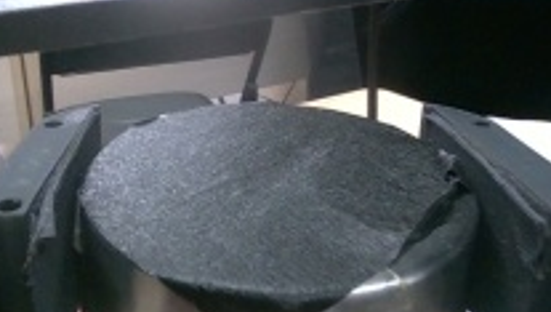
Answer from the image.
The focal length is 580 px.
How far is the black-lidded jar located at (267, 201) located from the spot at (70, 164)? (in centimeters)
3.0cm.
Give me the depth of the black-lidded jar located at (267, 201). (in centimeters)
7.9cm.
please estimate depth for the spot at (512, 73)
(in centimeters)
152.1cm.
Please estimate how far the spot at (512, 73) lies from the spot at (171, 302). (in centimeters)
159.3cm.
Give me the depth of the spot at (264, 268). (in centimeters)
6.6cm.
